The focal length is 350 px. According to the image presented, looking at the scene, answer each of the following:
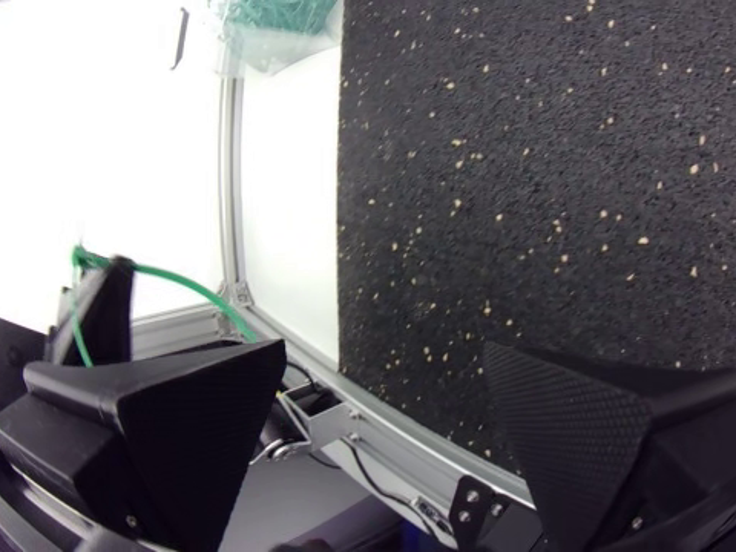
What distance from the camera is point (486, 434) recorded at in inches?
11.50

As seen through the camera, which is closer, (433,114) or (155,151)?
(433,114)

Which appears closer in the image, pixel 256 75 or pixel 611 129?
pixel 611 129

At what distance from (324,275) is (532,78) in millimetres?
348

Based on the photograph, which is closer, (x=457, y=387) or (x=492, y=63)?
(x=492, y=63)

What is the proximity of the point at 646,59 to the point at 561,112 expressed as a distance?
0.076 m

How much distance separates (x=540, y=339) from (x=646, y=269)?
9.8cm

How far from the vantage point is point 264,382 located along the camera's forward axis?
91mm

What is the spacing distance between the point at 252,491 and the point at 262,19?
1.611 meters

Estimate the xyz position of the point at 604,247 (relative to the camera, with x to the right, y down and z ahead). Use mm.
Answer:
(154, -17, 189)

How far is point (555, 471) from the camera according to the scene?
0.210ft

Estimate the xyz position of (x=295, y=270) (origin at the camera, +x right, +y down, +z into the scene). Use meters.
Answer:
(-0.112, -0.008, 0.530)

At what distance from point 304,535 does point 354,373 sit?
47.01 inches

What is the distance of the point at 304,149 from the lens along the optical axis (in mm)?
454

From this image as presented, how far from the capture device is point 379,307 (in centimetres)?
37.4

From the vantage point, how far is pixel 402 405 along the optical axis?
0.378 meters

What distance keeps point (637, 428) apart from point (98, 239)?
2.446ft

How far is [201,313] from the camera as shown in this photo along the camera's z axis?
2.167ft

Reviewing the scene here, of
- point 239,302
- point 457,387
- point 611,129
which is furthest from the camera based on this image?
point 239,302

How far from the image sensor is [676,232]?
14.8 centimetres

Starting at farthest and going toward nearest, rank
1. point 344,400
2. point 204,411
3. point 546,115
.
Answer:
1. point 344,400
2. point 546,115
3. point 204,411

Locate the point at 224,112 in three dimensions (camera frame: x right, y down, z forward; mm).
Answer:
(-288, -317, 593)

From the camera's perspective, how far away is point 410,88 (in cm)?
28.3
